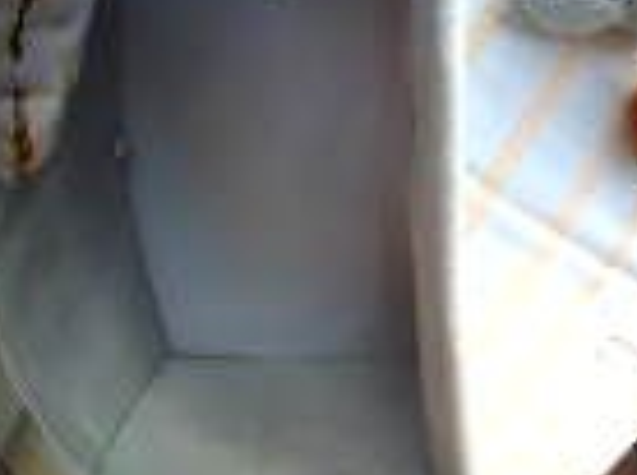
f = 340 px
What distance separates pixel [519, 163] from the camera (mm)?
203
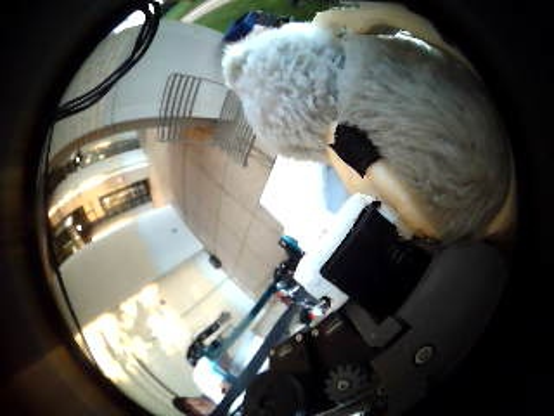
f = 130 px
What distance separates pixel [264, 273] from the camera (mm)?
1906
